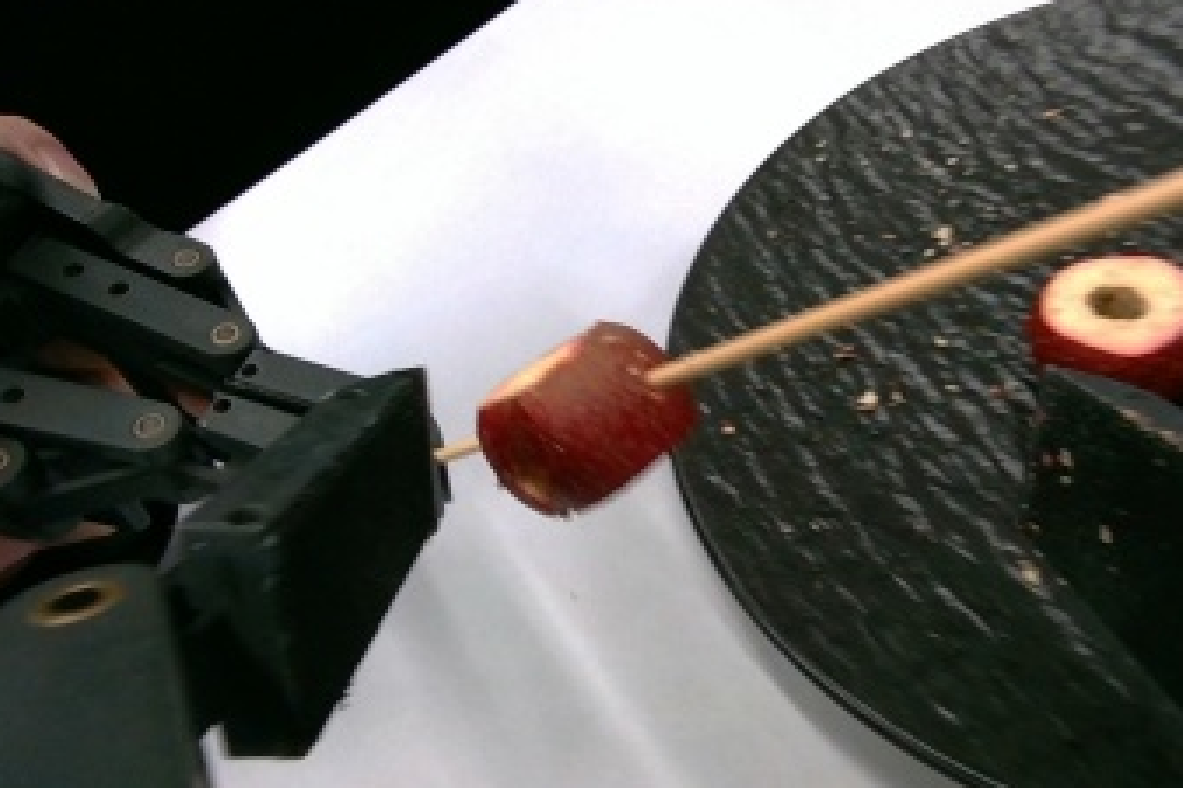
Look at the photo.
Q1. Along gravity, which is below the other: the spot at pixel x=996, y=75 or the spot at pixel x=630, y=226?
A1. The spot at pixel x=630, y=226 is lower.

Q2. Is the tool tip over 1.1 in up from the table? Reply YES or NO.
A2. YES

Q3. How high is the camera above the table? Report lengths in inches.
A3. The camera is at 6.0 in.

